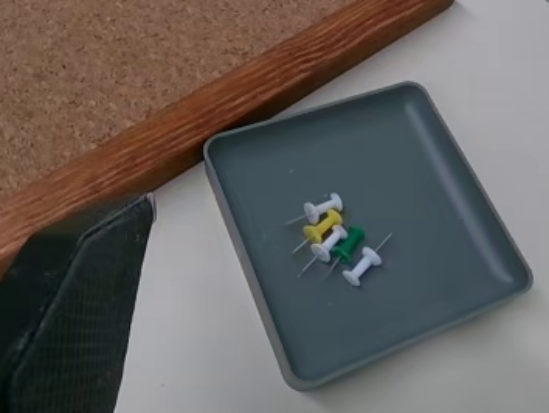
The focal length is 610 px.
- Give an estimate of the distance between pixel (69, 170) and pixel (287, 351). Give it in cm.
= 9.0
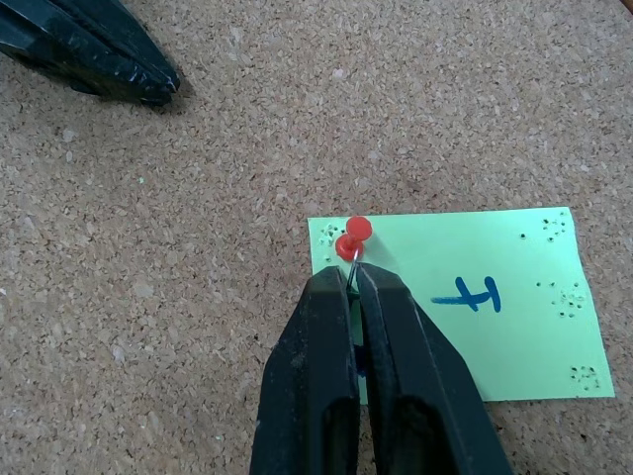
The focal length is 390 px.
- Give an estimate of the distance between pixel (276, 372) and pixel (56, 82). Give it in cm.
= 11.9
